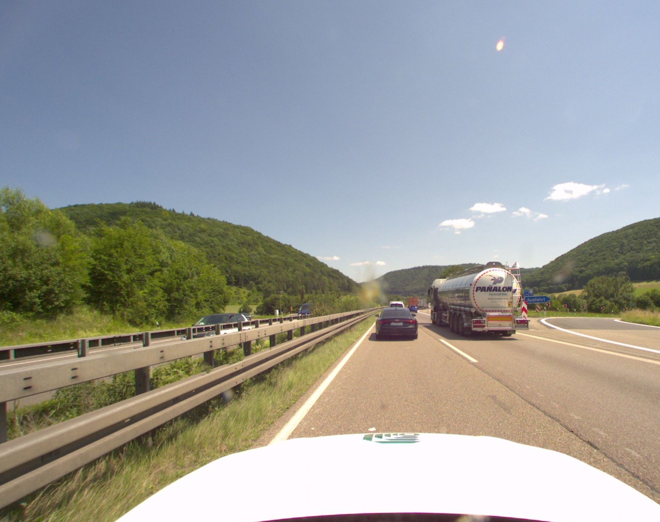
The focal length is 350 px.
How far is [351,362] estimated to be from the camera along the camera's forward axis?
29.1 feet

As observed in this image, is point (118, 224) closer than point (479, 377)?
No

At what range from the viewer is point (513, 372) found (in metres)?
6.70

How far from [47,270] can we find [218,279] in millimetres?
22172

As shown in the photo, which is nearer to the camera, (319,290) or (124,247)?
(319,290)

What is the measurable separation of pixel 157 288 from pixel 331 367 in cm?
3459

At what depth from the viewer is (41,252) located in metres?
29.9

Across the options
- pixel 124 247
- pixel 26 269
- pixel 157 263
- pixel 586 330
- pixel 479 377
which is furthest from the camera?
pixel 157 263

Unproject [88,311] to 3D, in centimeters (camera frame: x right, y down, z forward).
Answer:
(-2109, 471, 3498)

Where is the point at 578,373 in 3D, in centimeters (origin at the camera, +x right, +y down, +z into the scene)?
(522, 230, 634)

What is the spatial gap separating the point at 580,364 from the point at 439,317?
52.9ft

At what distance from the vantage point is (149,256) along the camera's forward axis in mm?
44003

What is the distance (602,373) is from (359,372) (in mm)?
5168

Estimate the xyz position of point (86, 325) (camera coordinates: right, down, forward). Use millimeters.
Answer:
(-19178, 5361, 31373)

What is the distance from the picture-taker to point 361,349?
1159 centimetres

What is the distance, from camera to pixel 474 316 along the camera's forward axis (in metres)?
15.0

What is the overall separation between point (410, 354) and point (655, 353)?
23.0 feet

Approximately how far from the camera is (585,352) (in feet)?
29.2

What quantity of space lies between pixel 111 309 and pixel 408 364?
37770mm

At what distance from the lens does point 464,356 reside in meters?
9.09

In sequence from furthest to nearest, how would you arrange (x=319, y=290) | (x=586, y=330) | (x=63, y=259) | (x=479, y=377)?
(x=63, y=259) > (x=319, y=290) > (x=586, y=330) > (x=479, y=377)

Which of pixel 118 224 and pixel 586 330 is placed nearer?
pixel 586 330

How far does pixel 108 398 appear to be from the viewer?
3.92 metres
